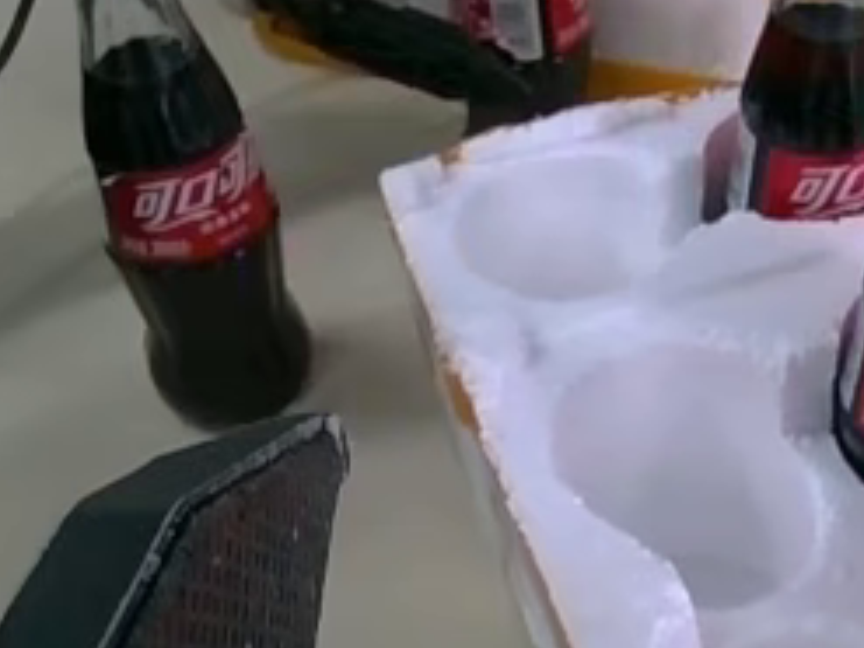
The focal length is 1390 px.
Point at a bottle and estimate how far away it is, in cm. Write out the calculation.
Pixel: (190, 204)
Edge pixels: (98, 180), (251, 141)
Size in pixels = √((251 − 98)² + (180 − 141)²) = 158 px
Physical size ≈ 4.4 cm
Depth = focal length × physical size ÷ size in pixels = 1390 × 4.4 ÷ 158 = 38.7 cm
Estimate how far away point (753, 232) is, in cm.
38.6
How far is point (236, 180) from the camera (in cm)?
40.4
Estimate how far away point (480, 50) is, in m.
0.484
